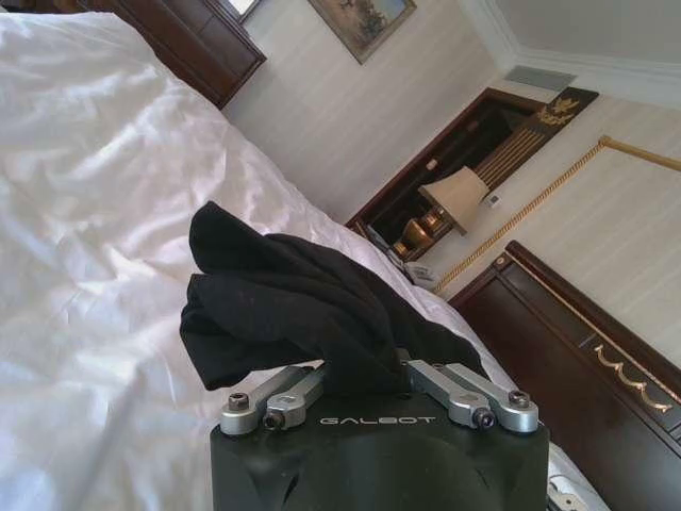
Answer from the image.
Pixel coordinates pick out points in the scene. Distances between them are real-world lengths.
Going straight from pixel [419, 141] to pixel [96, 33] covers 10.2 ft.
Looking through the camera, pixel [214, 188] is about 2.8 ft away.
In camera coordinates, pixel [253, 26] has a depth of 10.1 ft.
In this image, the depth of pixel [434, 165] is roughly 12.4 ft.
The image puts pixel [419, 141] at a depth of 12.4 ft.
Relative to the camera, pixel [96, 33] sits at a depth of 3.3 ft.
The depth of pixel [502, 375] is 6.0 ft.
